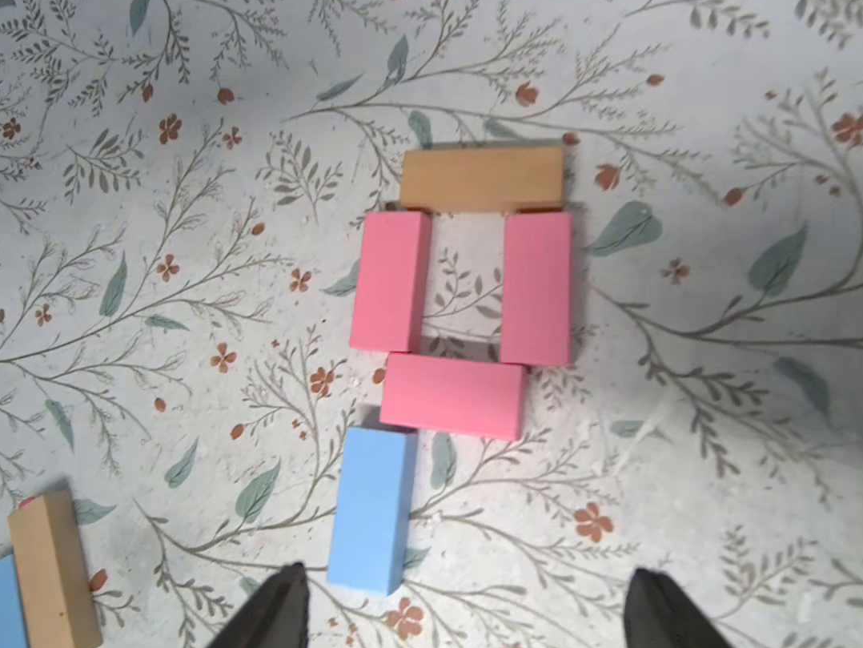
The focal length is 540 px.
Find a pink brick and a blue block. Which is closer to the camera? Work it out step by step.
Pink brick: at (393, 262), depth ≈ 24.6 cm
Blue block: at (366, 559), depth ≈ 22.3 cm
Compare the depths: 22.3 < 24.6
Closer: blue block
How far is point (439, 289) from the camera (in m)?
0.25
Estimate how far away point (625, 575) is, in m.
0.21
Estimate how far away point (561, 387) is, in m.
0.23
